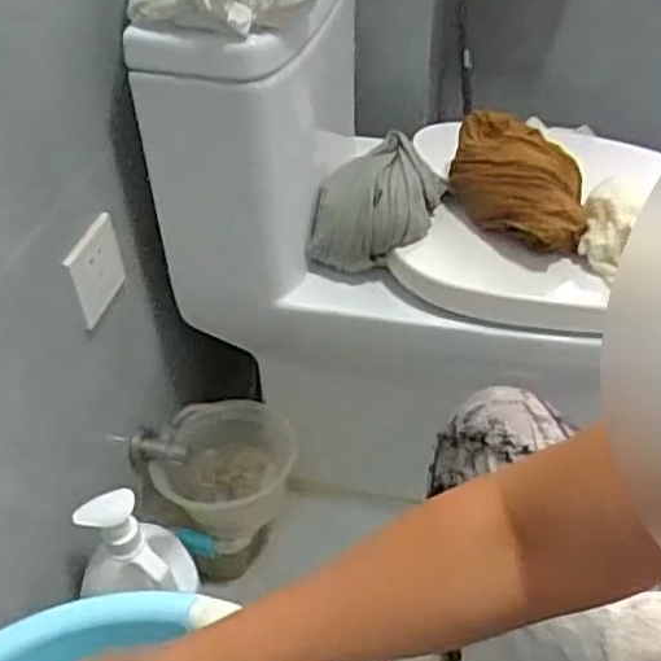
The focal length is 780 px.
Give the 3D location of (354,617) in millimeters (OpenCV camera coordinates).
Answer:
(13, 155, 428)

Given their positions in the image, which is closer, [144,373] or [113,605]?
[113,605]

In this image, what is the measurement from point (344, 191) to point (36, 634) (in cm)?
52.0

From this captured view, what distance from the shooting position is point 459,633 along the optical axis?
0.424m

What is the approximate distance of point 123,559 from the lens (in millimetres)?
809

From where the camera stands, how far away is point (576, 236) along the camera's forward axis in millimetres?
799

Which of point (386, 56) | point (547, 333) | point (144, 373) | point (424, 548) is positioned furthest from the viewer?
point (386, 56)

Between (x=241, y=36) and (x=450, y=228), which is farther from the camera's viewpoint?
(x=450, y=228)

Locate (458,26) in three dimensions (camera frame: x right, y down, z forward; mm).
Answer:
(216, -513, 1289)

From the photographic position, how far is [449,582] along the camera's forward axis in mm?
413

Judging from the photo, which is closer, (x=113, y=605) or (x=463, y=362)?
(x=113, y=605)

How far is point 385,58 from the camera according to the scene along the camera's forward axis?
1.305m

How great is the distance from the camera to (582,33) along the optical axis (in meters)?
1.346

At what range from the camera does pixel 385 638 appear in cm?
43.0

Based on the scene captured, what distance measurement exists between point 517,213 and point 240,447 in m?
0.469

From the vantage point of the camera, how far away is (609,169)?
994 millimetres

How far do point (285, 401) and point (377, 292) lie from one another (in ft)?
0.746

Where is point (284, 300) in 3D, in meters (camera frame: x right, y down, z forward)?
(-0.052, -0.035, 0.877)

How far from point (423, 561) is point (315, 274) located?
518 millimetres

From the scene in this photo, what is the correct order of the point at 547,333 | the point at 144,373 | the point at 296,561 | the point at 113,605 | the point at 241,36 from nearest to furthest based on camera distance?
the point at 113,605
the point at 241,36
the point at 547,333
the point at 144,373
the point at 296,561

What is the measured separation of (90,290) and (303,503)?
490 millimetres

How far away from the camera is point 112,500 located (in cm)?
79.2

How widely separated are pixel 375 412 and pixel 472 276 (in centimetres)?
26.2
